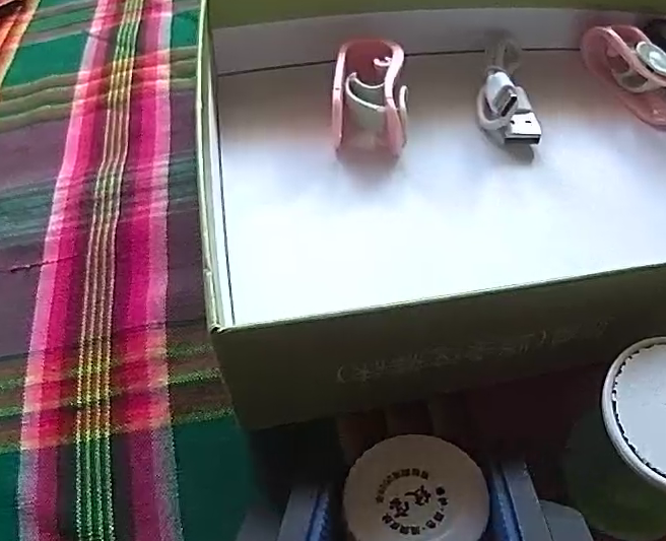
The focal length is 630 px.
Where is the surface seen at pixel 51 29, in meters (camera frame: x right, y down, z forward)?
(-0.137, -0.114, 0.262)

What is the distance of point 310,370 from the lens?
11.4 cm

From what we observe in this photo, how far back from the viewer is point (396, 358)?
11.6cm

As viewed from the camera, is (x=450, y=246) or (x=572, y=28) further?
(x=572, y=28)

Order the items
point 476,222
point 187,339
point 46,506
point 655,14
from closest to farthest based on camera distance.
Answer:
point 46,506 → point 187,339 → point 476,222 → point 655,14

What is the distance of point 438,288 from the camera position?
15.5cm

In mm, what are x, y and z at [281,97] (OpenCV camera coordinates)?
(-18, -59, 210)

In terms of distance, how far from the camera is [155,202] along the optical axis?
180 millimetres

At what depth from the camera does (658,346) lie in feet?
0.356

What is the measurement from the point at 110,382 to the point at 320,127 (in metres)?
0.104

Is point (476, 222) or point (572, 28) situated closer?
point (476, 222)

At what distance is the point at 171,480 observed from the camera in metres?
0.126

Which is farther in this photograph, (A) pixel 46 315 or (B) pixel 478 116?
(B) pixel 478 116

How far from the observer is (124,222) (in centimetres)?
17.5

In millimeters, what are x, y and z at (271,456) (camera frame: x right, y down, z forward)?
(-14, 39, 129)

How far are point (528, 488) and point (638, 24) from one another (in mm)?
217

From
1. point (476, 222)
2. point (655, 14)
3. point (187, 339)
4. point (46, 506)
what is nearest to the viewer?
point (46, 506)

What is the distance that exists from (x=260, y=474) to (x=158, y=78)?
15.9cm

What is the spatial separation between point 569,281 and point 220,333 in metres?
0.062

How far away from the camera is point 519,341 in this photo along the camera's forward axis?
11.9 cm

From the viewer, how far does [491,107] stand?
0.188 meters

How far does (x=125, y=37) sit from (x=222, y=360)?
196mm

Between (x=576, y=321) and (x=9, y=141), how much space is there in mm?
199
